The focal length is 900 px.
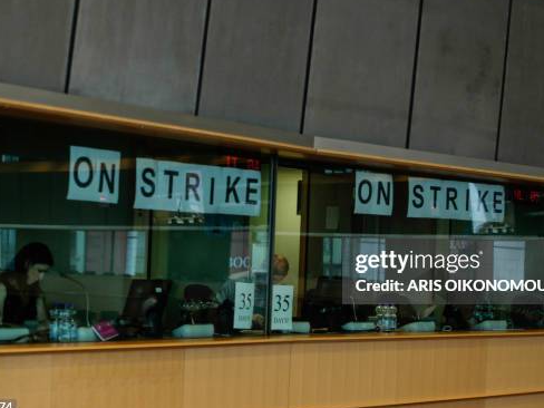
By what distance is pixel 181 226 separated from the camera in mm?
7753

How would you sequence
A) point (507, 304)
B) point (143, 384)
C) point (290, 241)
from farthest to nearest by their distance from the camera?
point (507, 304)
point (290, 241)
point (143, 384)

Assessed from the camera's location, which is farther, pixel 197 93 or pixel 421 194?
pixel 421 194

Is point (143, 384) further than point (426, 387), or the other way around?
point (426, 387)

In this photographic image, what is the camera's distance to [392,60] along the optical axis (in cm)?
900

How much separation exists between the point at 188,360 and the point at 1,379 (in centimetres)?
168

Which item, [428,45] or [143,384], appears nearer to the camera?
[143,384]

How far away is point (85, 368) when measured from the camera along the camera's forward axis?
6899mm

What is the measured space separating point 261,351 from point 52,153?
8.55 feet

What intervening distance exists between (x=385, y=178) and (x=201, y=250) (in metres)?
2.36

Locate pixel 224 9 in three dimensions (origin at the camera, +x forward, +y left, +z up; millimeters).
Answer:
(7711, 408, 1675)

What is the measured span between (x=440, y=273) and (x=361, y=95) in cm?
233

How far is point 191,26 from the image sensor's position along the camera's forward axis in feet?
24.6

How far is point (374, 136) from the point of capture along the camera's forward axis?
352 inches

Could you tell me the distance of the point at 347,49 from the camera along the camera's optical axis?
28.3 feet

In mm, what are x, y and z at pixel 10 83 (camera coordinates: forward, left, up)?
(6479, 1885, 872)

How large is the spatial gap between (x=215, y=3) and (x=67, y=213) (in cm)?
218

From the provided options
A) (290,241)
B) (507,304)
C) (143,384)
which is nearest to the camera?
(143,384)

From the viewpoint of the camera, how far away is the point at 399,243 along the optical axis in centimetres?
947

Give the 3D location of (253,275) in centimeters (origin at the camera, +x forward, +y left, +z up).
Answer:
(831, 17, -67)

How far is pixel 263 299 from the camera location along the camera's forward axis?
839 cm

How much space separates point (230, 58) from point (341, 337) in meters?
2.92

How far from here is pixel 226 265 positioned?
8128 mm
